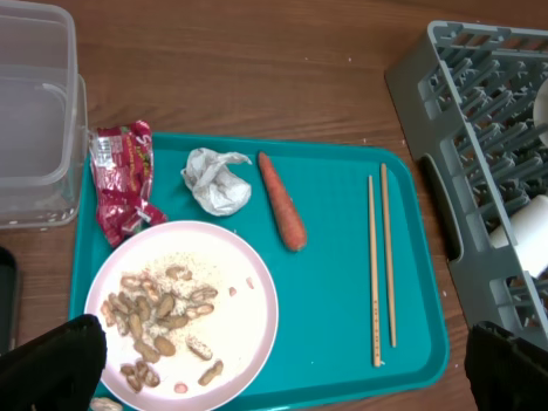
> left or right of the jaws: the plate at (193, 239)
(A) left
(B) right
A
> How much more must the gripper move forward for its fingers to be level with the plate at (193, 239)?
(A) 16.8 centimeters
(B) 27.7 centimeters
(C) 75.7 centimeters
(D) 45.8 centimeters
B
